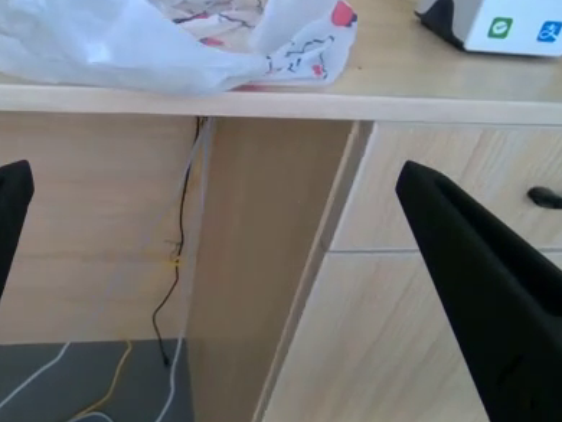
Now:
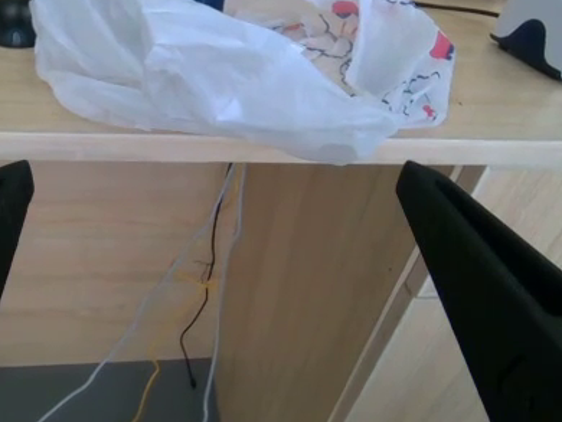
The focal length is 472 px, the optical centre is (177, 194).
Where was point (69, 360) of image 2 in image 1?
[46, 339]
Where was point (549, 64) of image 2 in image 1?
[456, 36]
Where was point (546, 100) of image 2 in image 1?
[446, 67]
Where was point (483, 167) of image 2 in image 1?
[372, 122]
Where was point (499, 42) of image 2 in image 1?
[421, 18]
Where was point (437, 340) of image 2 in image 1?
[357, 296]
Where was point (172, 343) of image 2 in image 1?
[144, 323]
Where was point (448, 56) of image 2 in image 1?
[349, 24]
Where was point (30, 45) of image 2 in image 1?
out of view
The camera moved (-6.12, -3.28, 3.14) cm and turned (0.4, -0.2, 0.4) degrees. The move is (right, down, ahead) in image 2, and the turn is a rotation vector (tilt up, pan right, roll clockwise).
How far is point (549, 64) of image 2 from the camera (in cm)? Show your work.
Same point in image 1: (456, 36)
Lens distortion: too large to triangulate
Depth by eye ≈ 39.7 cm
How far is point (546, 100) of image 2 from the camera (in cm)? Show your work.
Same point in image 1: (446, 67)
Lens distortion: too large to triangulate
Depth by eye ≈ 35.9 cm
